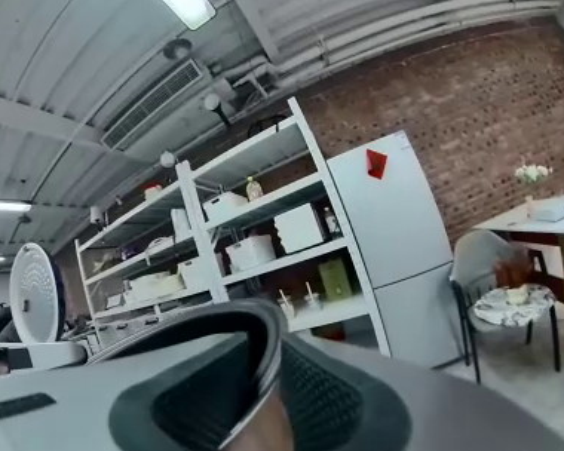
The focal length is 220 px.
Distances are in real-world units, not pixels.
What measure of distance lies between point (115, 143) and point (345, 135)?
7.234 feet

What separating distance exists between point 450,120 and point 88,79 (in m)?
3.085

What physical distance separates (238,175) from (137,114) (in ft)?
3.591

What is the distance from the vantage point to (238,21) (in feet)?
4.572

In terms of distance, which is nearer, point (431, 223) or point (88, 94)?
point (431, 223)

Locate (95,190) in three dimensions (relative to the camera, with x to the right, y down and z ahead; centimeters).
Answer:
(-286.8, -54.9, 279.5)

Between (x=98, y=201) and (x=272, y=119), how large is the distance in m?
3.364

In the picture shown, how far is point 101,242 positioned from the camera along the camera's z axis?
2149 millimetres

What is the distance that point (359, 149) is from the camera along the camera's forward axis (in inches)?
51.00

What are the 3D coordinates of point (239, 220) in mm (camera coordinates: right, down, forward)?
(-328, -40, 1718)

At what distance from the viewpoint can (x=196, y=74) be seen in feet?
4.982

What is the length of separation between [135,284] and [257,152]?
1580 mm

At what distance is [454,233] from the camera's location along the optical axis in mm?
1625

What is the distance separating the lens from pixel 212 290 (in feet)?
4.986

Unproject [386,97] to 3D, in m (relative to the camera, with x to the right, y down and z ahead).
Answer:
(0.964, -1.159, 1.796)

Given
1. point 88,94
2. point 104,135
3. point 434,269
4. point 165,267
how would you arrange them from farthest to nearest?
point 165,267 > point 104,135 > point 88,94 > point 434,269

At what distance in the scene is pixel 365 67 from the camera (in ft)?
6.065

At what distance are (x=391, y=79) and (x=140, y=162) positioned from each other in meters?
3.093

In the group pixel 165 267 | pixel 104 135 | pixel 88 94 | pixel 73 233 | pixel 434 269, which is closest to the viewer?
pixel 434 269

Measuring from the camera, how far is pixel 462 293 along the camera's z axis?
992mm

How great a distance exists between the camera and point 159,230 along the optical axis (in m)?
2.431

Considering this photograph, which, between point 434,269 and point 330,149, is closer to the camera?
point 434,269
